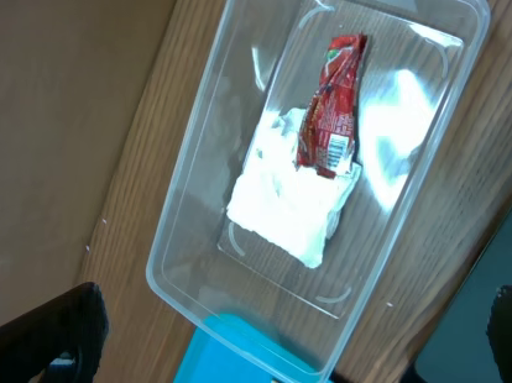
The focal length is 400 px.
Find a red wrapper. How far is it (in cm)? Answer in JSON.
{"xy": [325, 150], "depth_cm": 35.6}
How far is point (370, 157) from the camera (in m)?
0.379
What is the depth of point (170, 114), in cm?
46.4
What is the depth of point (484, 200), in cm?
34.4
